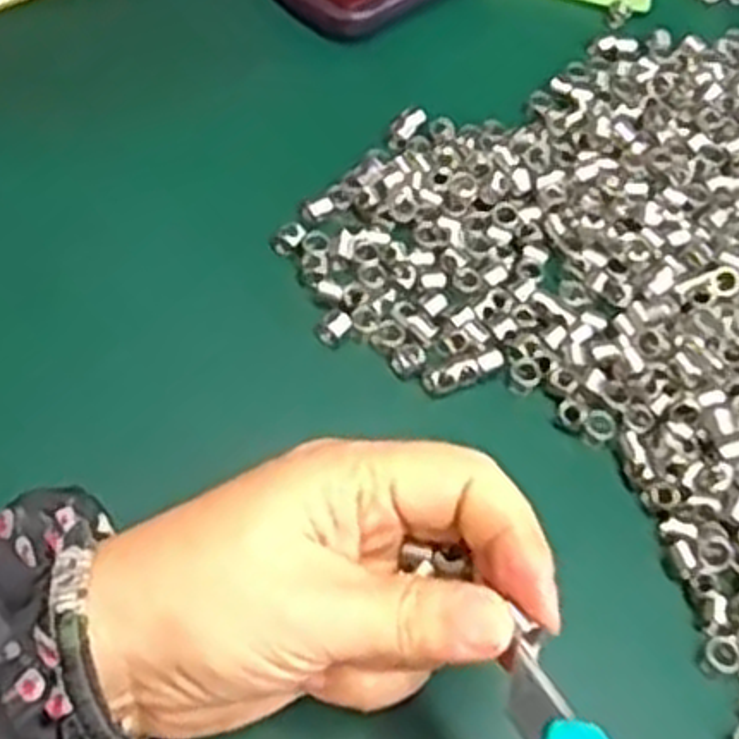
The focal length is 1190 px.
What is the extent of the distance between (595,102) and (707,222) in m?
0.072

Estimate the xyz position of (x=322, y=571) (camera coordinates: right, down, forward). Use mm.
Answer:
(-11, 47, 286)

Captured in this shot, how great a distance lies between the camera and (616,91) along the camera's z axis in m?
0.487

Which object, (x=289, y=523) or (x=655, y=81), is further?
(x=655, y=81)

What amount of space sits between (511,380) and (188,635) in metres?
0.166

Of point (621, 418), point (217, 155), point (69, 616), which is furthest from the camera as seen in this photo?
point (217, 155)

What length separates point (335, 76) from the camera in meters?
0.493

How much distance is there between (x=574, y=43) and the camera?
0.517 metres

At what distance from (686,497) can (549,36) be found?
0.228 m

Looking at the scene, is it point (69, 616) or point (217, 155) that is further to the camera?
point (217, 155)

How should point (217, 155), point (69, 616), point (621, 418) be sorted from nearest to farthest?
1. point (69, 616)
2. point (621, 418)
3. point (217, 155)

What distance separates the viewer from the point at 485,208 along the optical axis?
0.444 m

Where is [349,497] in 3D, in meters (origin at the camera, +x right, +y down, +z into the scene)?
(-0.005, 0.031, 0.294)

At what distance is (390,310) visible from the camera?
413mm

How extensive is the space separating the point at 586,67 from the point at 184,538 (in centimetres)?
29.8

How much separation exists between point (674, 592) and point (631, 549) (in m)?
0.018

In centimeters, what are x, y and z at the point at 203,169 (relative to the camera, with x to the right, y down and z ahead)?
(-6.5, -7.8, 45.9)

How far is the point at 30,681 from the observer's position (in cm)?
28.3

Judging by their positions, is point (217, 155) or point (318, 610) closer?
point (318, 610)

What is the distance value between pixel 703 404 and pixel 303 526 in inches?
6.63

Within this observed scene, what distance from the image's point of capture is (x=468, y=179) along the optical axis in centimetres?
44.8

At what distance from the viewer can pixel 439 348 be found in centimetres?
41.0

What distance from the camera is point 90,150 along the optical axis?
0.451 metres
